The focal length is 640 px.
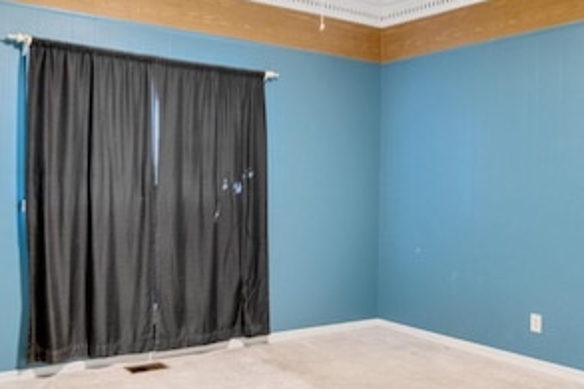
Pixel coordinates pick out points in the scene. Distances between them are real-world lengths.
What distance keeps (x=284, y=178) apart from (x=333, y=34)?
1308 mm

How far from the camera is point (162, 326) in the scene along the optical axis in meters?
4.45

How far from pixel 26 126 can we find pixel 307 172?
86.9 inches

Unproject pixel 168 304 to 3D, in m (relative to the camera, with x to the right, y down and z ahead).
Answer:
(-0.87, 0.77, 4.47)

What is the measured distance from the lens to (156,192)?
4.41 meters

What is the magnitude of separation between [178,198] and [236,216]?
1.60 ft

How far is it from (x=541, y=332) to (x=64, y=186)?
330cm

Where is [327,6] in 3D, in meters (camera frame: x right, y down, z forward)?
(0.29, -1.55, 5.28)

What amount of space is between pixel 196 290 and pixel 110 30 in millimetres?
1896

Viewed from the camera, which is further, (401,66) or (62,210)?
(401,66)

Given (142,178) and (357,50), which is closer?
(142,178)

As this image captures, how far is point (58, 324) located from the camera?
13.1 feet

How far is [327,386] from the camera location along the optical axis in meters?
3.92

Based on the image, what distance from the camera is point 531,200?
14.5 feet

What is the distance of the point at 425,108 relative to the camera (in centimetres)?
523

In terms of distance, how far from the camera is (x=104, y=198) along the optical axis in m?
4.17

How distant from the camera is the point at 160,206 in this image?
4428 mm

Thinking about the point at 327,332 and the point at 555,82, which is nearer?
the point at 555,82

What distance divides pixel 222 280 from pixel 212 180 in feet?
2.44

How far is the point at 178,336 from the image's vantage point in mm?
4520

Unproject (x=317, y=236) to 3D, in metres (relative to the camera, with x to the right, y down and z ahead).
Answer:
(0.21, 0.35, 5.28)
